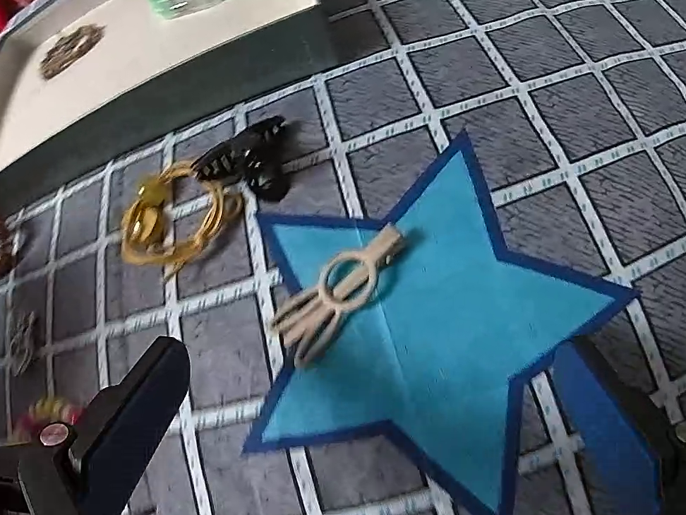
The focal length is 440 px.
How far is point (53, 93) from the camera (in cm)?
24.1
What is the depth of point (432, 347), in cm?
13.0
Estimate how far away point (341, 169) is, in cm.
16.5
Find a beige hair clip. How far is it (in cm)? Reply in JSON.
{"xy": [340, 294], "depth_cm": 14.1}
